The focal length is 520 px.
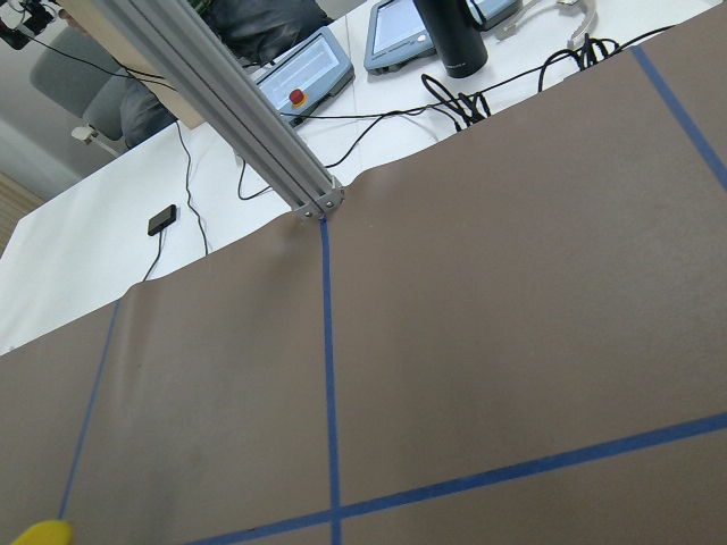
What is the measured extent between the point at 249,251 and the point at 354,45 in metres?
0.595

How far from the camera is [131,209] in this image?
4.111 feet

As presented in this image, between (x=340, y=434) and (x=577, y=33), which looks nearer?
(x=340, y=434)

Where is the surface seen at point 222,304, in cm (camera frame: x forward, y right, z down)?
(70.2, -19.0, 4.6)

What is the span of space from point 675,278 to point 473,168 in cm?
25.0

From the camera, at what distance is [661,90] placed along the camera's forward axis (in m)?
0.523

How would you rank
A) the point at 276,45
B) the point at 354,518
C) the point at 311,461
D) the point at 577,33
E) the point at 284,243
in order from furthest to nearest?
the point at 276,45, the point at 577,33, the point at 284,243, the point at 311,461, the point at 354,518

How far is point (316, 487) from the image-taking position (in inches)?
19.22

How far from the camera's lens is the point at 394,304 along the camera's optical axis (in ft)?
1.816

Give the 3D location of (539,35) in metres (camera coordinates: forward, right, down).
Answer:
(0.819, 0.274, -0.368)

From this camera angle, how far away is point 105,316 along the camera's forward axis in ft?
2.757

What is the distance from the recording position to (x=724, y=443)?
349 mm

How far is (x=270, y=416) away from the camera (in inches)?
22.08

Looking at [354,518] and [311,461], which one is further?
[311,461]

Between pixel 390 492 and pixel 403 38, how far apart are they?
812mm

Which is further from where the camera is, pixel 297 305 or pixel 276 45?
pixel 276 45

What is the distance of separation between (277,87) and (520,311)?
2.785 feet

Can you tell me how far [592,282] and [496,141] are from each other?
0.723 feet

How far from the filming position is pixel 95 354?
0.796 metres

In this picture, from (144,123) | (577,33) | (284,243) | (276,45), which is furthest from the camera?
(144,123)

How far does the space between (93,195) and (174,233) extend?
487mm

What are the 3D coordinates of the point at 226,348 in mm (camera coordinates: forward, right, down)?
(653, -171, 96)

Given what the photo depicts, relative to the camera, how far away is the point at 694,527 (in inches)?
13.16
